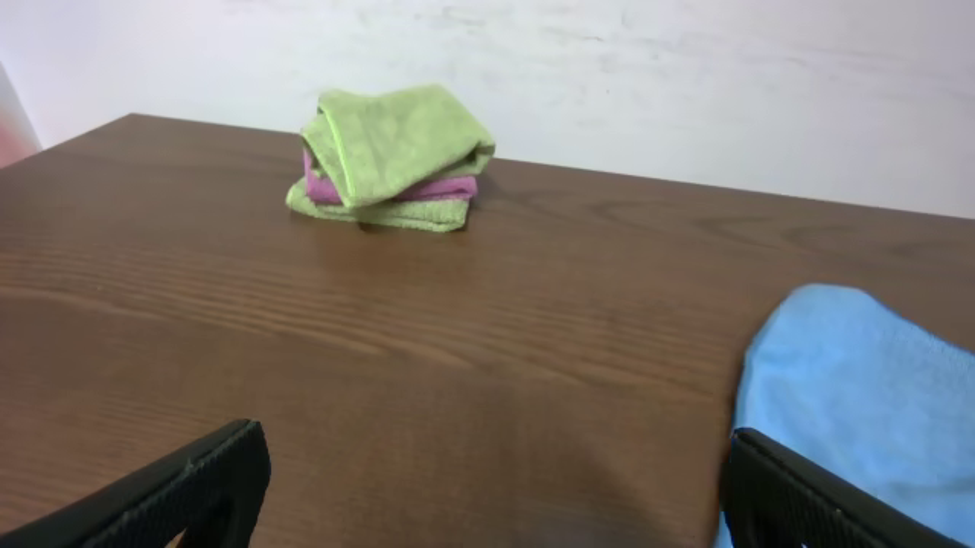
right of the claw: the blue cloth located at x=858, y=387? Write 1 for yes and 0 for no. 1
If the gripper moves 8cm in the direction it points, is it still short of the blue cloth located at x=858, y=387, or not? Write 1 for yes and 0 for no. 1
For alignment with the green cloth located at x=401, y=137, is a rightward move of the end effector required? Write 1 for yes and 0 for no. 0
